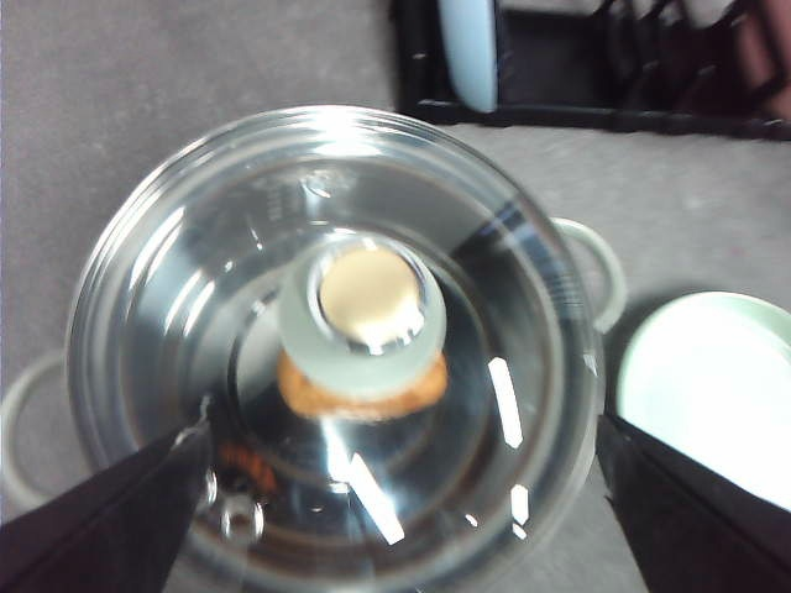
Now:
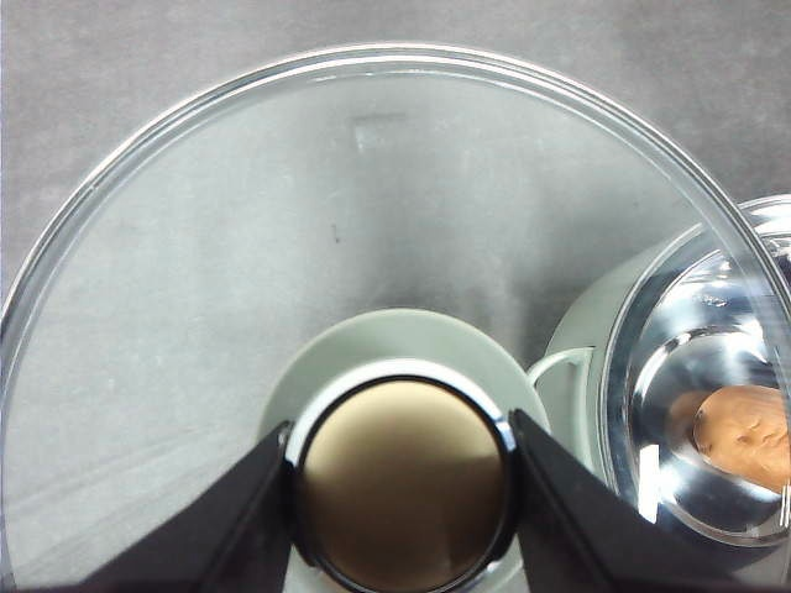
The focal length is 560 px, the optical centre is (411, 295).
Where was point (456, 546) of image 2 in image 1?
moved
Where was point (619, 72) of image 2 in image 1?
[167, 59]
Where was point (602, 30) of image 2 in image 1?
[139, 22]
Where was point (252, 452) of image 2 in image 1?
on the gripper
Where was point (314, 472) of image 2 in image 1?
moved
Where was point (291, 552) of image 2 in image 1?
on the gripper
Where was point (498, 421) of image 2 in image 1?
moved
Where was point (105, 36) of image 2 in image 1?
out of view
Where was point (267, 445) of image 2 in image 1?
on the gripper
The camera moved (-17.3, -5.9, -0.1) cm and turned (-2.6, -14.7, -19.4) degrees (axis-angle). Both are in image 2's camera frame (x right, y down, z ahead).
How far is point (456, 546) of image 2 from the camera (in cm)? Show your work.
Same point in image 1: it moved, so can't triangulate
Depth ≈ 9.9 cm
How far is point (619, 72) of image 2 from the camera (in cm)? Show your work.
Same point in image 1: (167, 59)
Lens distortion: small
Without the rotation = (167, 59) rotated by (2.6, 14.7, 19.4) degrees = (409, 1)
Disparity in x = 409 - 619 = -210 px
Pixels from centre = 409 - 411 = -2 px
Depth = (focal length * move right - pixels from centre * move ahead) / disparity = (560 * (-17.3) - (-2) * (-0.1)) / (-210) = (-9688 - 0.2) / (-210) = -9688.2 / (-210) = 46.1 cm
